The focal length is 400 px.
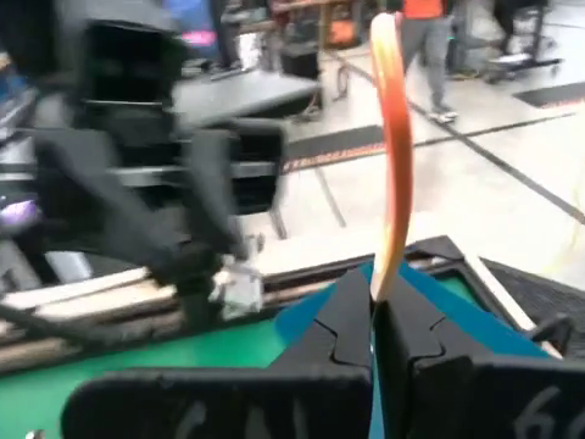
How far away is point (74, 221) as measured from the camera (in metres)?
0.19

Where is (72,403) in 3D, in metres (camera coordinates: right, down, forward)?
(-0.020, 0.017, 0.037)

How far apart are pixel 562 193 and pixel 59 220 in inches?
101.03

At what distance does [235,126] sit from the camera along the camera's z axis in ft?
0.81

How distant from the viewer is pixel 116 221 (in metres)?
0.19

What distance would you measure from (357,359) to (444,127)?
3.46 meters

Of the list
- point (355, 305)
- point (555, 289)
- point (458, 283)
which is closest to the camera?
point (355, 305)

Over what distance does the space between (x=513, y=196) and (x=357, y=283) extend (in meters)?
2.45

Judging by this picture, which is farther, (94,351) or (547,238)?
(547,238)

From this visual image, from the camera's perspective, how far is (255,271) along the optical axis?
60.3 cm

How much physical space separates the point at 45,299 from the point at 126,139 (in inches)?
21.13

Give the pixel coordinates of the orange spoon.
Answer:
[391, 145]

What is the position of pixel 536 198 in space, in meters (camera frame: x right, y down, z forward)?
(1.394, -0.122, 2.152)

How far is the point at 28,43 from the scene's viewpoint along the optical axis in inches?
9.14

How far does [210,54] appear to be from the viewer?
84.6cm

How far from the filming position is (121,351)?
0.55 m

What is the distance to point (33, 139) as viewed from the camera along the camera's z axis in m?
0.18

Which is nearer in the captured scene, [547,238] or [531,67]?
[547,238]
